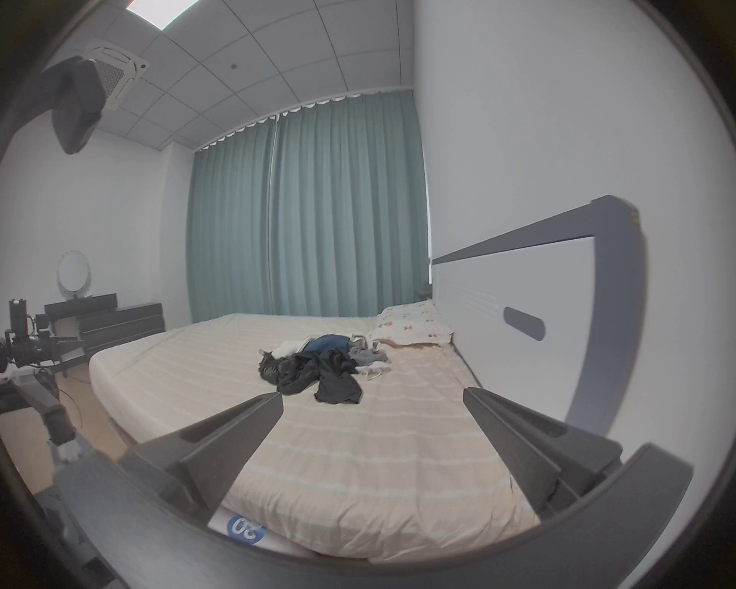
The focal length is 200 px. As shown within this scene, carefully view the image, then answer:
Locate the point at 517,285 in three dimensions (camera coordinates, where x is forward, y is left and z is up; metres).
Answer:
(0.355, -0.314, 0.019)

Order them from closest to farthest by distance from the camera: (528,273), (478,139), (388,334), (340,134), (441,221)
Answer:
1. (528,273)
2. (478,139)
3. (388,334)
4. (441,221)
5. (340,134)

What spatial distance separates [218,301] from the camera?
2.293 metres

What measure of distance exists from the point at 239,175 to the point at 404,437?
303.2cm

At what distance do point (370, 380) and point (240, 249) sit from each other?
7.573 ft

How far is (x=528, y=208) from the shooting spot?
0.975 ft

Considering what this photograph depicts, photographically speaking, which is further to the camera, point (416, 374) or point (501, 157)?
point (416, 374)

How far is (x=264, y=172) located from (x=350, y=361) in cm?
242.1

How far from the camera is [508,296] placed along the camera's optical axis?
0.396 meters

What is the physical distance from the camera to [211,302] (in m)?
2.320

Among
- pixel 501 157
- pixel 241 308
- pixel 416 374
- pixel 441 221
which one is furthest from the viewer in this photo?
pixel 241 308

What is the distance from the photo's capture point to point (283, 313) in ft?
7.049

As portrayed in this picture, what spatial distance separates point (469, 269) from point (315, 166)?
2.011 meters

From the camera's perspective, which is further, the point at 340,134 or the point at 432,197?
the point at 340,134

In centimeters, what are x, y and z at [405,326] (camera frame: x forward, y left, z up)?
(99.6, -19.6, -16.4)

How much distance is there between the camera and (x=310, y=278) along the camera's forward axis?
204.4 cm

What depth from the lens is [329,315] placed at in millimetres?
2058

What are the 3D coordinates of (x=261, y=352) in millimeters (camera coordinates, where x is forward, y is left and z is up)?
(777, 458, -247)

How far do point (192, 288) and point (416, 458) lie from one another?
3.393 m

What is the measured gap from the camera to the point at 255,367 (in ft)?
2.461

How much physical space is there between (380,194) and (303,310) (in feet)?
4.778

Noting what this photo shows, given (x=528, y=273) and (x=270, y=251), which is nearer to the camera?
(x=528, y=273)

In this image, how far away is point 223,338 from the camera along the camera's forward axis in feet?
3.626
